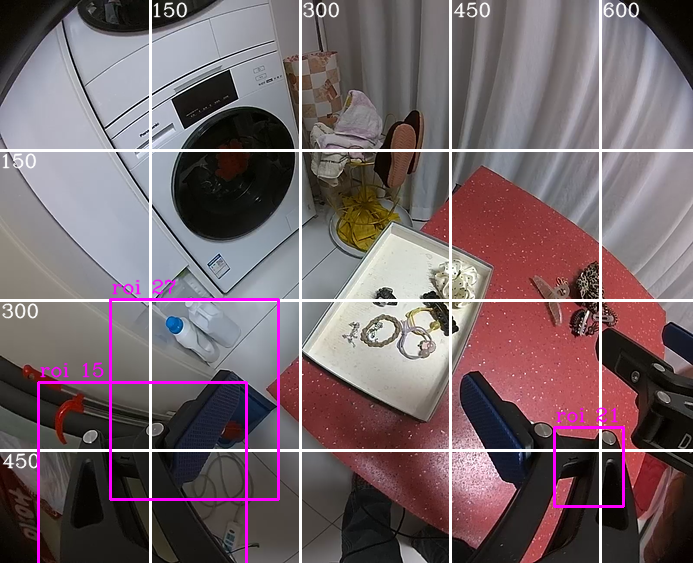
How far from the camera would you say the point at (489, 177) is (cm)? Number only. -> 59.4
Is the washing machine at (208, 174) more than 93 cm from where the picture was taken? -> No
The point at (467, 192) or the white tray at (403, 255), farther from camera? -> point at (467, 192)
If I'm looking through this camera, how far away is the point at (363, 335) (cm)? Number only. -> 40.7
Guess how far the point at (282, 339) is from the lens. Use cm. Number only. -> 102.4
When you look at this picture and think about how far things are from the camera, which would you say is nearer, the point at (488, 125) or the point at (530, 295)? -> point at (530, 295)
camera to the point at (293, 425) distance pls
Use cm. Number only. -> 86.8
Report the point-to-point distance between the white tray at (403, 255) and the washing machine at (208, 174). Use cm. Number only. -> 65.4
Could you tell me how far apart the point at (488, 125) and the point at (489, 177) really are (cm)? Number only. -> 23.7
